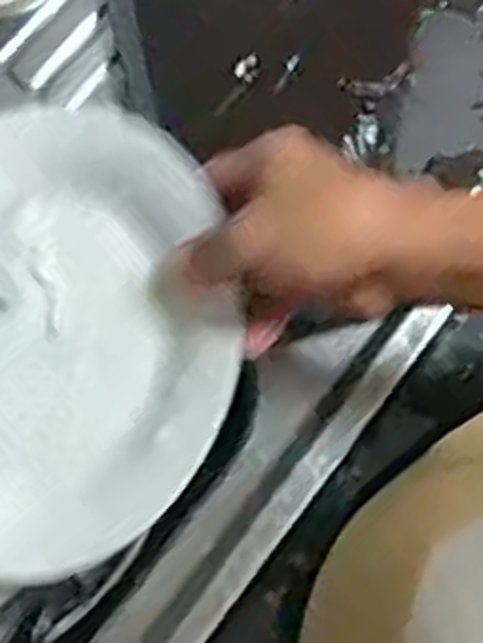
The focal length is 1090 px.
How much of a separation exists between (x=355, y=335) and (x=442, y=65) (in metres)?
0.183

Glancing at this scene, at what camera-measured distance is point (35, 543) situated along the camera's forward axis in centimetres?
56.6

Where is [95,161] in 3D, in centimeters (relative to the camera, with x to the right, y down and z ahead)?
(-7.8, -8.6, 58.4)

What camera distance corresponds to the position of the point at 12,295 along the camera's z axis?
0.589 meters

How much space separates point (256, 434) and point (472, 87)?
0.249 m

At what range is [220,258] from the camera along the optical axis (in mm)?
548

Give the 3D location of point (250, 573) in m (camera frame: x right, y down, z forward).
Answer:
(0.006, 0.140, 0.623)

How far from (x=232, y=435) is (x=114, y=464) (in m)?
0.096

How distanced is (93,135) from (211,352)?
136 mm

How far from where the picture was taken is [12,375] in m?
0.604

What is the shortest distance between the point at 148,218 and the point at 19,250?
0.282 ft

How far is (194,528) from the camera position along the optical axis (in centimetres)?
63.3

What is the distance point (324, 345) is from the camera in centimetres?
63.0

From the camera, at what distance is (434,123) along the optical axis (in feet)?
2.190

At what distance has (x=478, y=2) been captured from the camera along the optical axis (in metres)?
0.666

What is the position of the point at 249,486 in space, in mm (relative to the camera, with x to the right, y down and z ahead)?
(5, 93, 630)

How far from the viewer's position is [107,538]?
1.791 feet

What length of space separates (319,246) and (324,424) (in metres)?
0.177
